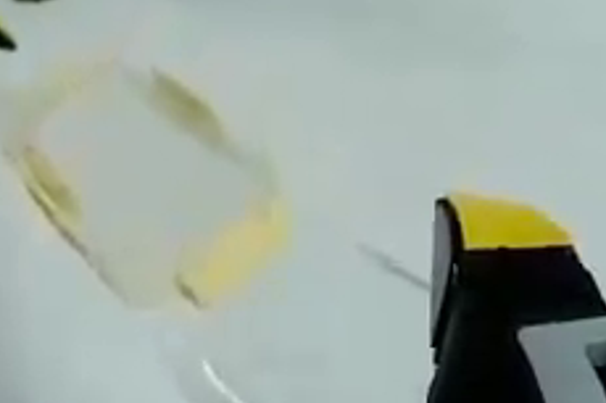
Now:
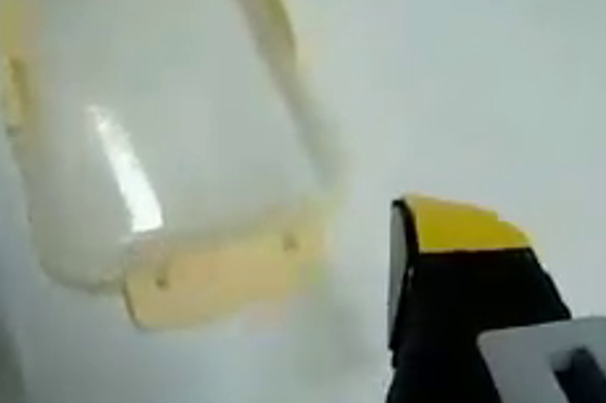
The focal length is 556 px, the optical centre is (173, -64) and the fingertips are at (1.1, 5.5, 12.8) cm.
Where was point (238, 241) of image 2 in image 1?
[233, 234]
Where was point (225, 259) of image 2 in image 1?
[228, 242]
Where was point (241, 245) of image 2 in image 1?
[233, 231]
